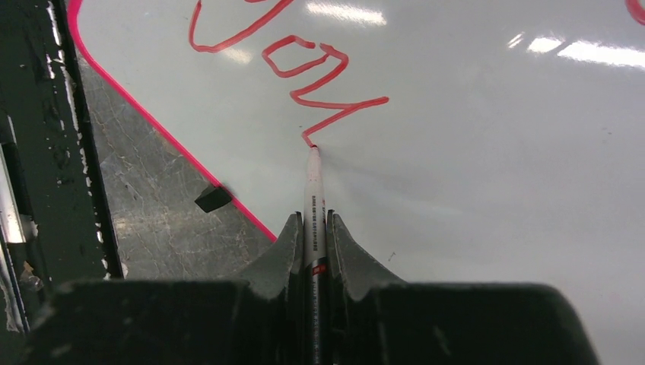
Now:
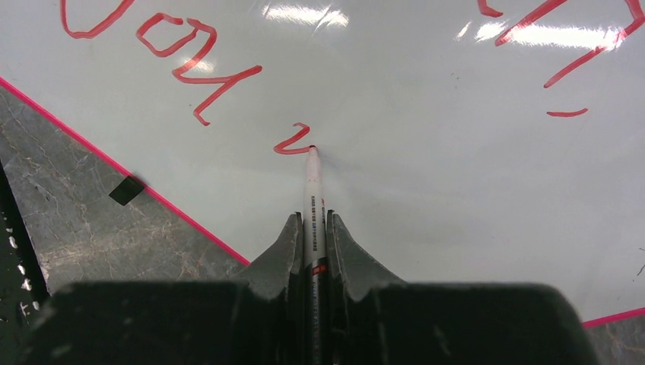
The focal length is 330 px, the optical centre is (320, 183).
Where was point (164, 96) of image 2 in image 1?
[275, 114]
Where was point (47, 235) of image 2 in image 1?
[130, 233]
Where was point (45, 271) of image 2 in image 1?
[125, 267]
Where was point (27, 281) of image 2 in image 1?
[108, 275]
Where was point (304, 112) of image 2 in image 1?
[423, 147]
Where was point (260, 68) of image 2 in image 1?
[386, 99]
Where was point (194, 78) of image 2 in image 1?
[312, 101]
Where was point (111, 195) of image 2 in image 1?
[197, 201]
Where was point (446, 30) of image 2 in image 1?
[610, 83]
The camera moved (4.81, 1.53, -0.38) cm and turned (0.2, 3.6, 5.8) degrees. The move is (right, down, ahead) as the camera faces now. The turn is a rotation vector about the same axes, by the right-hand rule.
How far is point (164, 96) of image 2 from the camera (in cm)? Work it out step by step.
Same point in image 1: (275, 114)
Lens distortion: small
Corrected for the turn = (275, 114) rotated by (-0.2, -3.6, -5.8) degrees = (247, 120)
Parallax in x = 247 - 164 = 83 px
Pixels from centre = 247 - 320 = -73 px
Depth = (focal length · move right - pixels from centre · move ahead) / parallax = (330 · 4.81 - (-73) · (-0.38)) / 83 = (1587.3 - 27.74) / 83 = 1559.56 / 83 = 18.8 cm
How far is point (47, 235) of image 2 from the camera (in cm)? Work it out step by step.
Same point in image 1: (130, 233)
Lens distortion: small
Corrected for the turn = (130, 233) rotated by (-0.2, -3.6, -5.8) degrees = (108, 257)
Parallax in x = 108 - 47 = 61 px
Pixels from centre = 108 - 320 = -212 px
Depth = (focal length · move right - pixels from centre · move ahead) / parallax = (330 · 4.81 - (-212) · (-0.38)) / 61 = (1587.3 - 80.56) / 61 = 1506.74 / 61 = 24.7 cm
